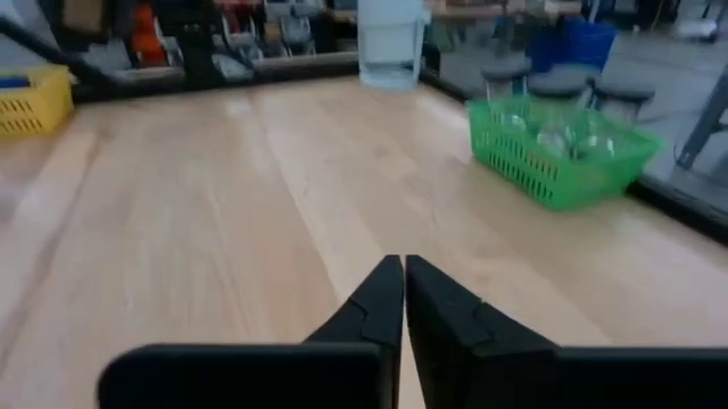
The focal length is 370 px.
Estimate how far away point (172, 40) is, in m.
0.57
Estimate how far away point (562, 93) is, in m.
0.30
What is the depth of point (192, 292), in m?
0.25
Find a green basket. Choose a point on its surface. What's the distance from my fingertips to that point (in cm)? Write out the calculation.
Where the fingertips would meet: at (402, 269), depth ≈ 10.9 cm
Green basket: at (567, 183), depth ≈ 30.7 cm
Ahead = object depth − fingertip depth = 30.7 − 10.9 = 19.8 cm
Right of the fingertips ≈ 15.7 cm
Down from the fingertips ≈ -3.8 cm
Total distance = √(ahead² + right² + down²) = √(19.8² + 15.7² + (-3.8)²) = 25.6 cm
